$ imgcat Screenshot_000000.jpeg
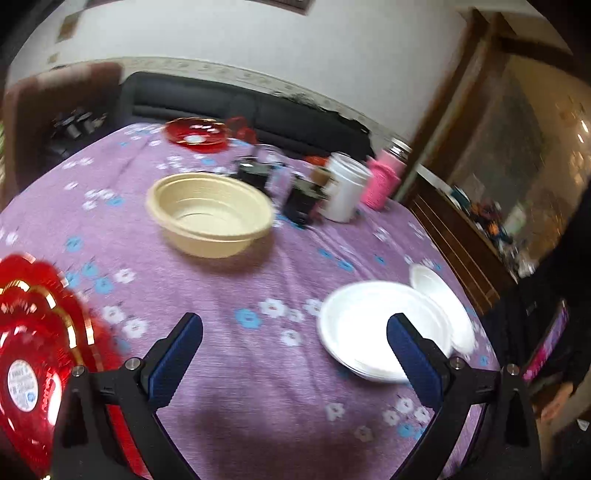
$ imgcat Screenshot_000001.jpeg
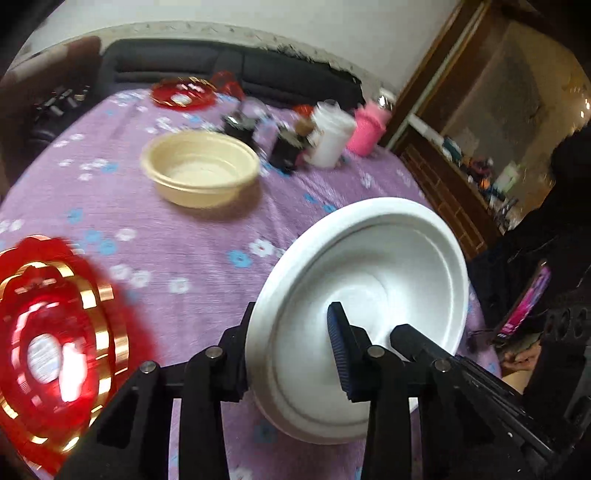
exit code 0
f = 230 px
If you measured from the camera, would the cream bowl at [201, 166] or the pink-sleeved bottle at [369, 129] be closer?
The cream bowl is in front.
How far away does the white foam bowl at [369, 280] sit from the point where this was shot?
13.8cm.
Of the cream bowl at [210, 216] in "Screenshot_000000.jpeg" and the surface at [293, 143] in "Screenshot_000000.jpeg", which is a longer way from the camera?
Looks like the surface at [293, 143] in "Screenshot_000000.jpeg".
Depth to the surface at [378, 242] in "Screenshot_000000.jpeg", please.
42.8cm or so.
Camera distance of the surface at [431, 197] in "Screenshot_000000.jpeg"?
It's about 114.3cm away.
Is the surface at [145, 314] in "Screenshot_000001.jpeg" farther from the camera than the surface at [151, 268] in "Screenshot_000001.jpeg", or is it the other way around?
The surface at [151, 268] in "Screenshot_000001.jpeg" is the more distant one.
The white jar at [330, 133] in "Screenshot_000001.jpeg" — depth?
That's 35.8cm.
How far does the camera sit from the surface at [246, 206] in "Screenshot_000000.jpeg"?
That's 29.2cm.
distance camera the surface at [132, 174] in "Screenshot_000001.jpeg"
Approximately 23.9cm.
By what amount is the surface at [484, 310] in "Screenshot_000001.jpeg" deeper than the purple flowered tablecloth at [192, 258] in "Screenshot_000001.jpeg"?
13.5cm.
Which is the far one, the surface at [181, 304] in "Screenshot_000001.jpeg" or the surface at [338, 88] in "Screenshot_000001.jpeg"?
Farther: the surface at [338, 88] in "Screenshot_000001.jpeg"
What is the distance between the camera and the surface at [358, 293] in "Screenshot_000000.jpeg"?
About 22.3cm from the camera.
